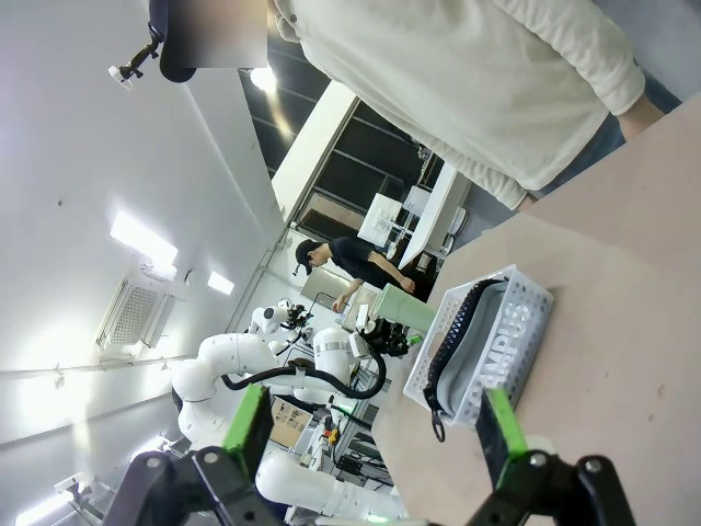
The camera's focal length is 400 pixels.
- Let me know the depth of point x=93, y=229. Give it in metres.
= 2.6
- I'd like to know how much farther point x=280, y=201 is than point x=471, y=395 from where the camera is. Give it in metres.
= 5.0
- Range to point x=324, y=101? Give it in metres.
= 5.1
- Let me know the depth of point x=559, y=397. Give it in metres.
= 0.4
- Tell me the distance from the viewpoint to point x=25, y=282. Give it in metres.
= 2.1
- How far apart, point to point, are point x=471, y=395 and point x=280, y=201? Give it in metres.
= 5.2
